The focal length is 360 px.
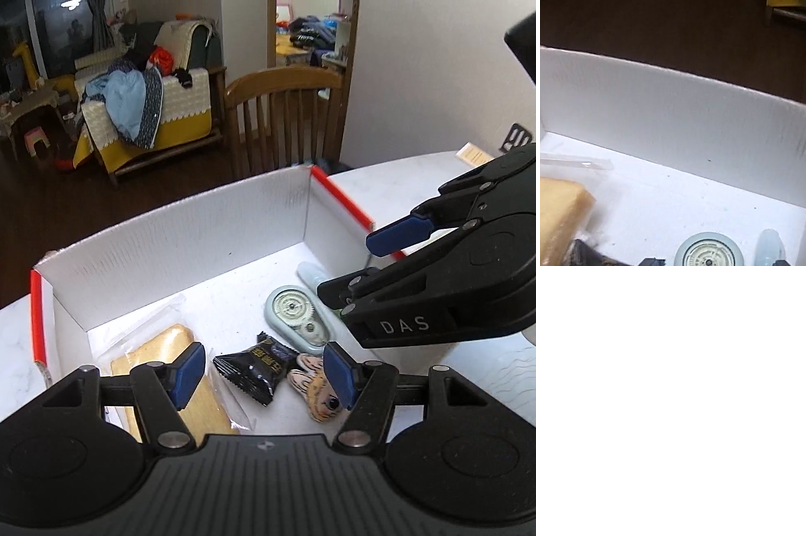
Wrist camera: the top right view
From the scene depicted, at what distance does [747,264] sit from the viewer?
262 mm

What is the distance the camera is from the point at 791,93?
4.610 ft

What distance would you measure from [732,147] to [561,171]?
16.5 cm

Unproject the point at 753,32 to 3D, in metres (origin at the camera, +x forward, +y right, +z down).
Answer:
(1.699, 0.380, -0.501)

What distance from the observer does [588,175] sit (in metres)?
0.326

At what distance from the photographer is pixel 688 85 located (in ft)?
0.818

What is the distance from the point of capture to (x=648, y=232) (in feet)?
0.938

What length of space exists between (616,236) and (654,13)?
1.735 metres

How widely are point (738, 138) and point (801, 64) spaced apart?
1.396 metres

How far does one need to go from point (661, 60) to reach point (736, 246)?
1.386 metres

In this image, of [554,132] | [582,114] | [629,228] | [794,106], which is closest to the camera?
[794,106]

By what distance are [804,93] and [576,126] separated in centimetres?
124.2

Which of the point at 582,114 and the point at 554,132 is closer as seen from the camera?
the point at 582,114

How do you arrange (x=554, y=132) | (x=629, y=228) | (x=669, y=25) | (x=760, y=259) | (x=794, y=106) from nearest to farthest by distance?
(x=794, y=106), (x=760, y=259), (x=629, y=228), (x=554, y=132), (x=669, y=25)

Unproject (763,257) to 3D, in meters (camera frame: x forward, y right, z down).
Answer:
(0.258, 0.069, 0.095)

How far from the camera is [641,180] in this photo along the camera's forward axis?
319 millimetres

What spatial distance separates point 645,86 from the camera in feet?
0.880

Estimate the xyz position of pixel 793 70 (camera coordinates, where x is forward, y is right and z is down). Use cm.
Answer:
(149.5, 51.4, -28.0)

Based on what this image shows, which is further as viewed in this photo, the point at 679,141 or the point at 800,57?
the point at 800,57

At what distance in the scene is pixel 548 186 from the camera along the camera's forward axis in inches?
10.37

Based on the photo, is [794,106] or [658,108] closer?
[794,106]

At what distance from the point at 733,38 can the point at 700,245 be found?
60.22 inches

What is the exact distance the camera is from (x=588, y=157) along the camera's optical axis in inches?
13.38
